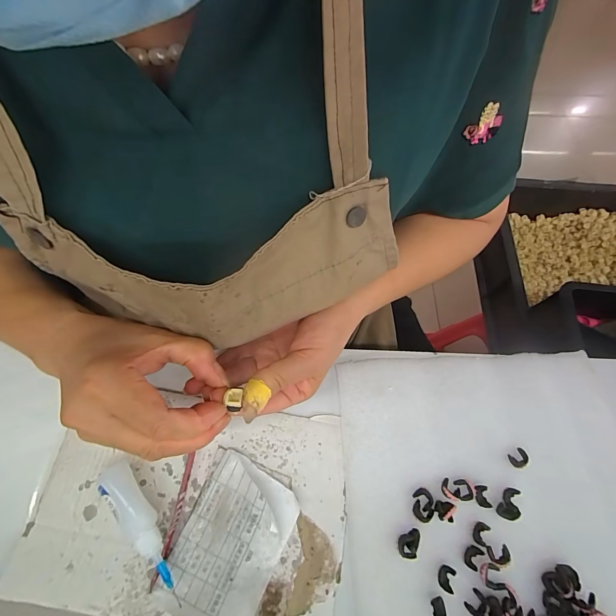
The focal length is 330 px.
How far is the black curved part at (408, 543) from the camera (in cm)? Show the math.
Opposite edges: (412, 528), (412, 559)
Real size ≈ 2.4 cm
Size in pixels = 559 - 528 = 31 px
Depth = focal length * real size / size in pixels = 330 * 2.4 / 31 = 25.5 cm
